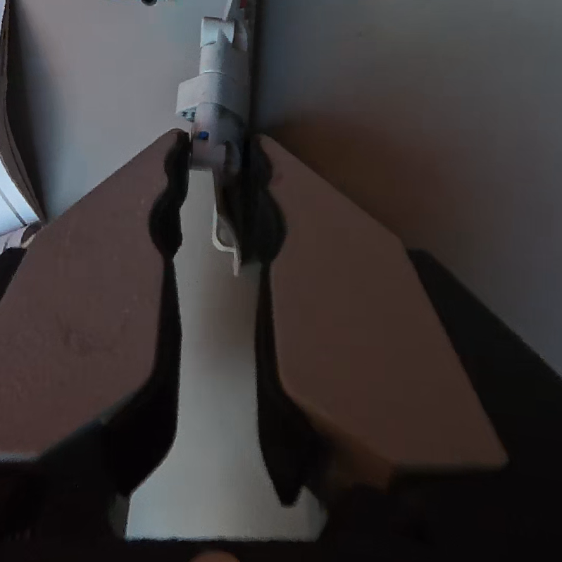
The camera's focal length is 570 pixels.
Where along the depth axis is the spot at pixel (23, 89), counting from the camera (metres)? 0.177
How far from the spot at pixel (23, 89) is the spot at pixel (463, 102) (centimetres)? 14.0
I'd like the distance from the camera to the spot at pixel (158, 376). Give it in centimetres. 7.5
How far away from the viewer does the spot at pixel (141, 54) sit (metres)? 0.165
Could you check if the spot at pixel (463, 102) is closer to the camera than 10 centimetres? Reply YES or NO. NO
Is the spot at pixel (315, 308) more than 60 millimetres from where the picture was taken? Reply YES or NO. YES
